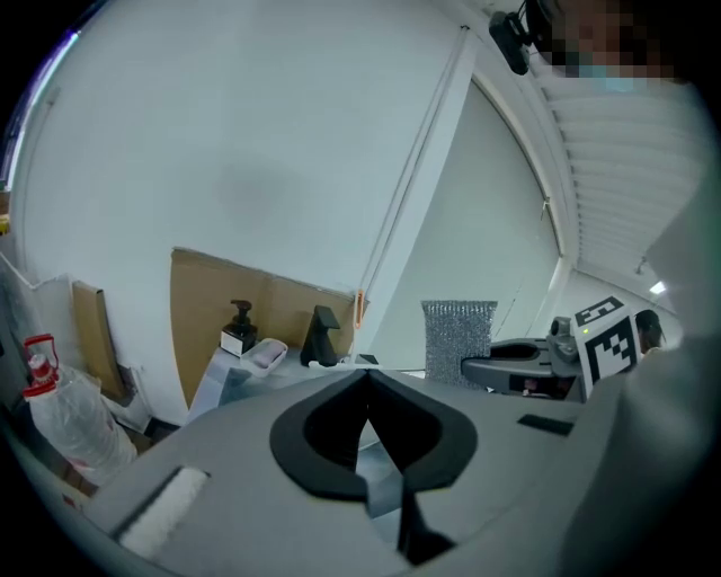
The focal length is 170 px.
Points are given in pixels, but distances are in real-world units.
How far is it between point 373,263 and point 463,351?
416mm

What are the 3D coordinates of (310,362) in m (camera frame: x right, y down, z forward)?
(-0.143, 0.206, 0.434)

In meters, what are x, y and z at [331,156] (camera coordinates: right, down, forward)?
(-0.087, -0.372, 0.407)

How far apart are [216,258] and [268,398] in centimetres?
48.3

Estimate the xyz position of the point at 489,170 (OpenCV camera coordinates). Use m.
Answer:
(0.755, -0.696, 0.753)

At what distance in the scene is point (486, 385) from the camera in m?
0.148

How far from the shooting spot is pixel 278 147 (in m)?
0.349

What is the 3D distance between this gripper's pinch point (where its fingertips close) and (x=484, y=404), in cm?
7.1

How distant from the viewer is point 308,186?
41.5 centimetres

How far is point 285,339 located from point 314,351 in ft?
0.636

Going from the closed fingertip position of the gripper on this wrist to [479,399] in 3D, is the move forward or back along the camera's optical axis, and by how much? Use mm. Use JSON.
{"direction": "back", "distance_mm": 51}

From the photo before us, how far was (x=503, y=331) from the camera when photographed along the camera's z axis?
144.3cm

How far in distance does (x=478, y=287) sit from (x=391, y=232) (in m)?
0.838

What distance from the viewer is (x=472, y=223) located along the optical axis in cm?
80.7

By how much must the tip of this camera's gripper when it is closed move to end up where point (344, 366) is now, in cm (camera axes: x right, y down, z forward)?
(-6.1, 18.0, 35.9)

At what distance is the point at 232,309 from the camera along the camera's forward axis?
0.418m

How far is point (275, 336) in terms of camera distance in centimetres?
48.4

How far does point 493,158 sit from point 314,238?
46.94 inches

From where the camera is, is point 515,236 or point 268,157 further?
point 515,236

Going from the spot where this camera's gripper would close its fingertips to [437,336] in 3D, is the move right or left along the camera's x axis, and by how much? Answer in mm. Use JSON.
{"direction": "right", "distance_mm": 87}

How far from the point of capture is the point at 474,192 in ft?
2.462

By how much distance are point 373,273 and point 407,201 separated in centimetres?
26.6

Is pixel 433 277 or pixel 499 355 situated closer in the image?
pixel 499 355

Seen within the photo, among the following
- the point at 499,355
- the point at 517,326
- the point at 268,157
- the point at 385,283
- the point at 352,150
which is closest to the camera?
the point at 499,355

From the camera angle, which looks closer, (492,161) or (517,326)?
(492,161)

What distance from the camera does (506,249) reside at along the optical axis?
103.9 centimetres

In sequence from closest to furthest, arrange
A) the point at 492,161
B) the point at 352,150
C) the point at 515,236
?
the point at 352,150
the point at 492,161
the point at 515,236
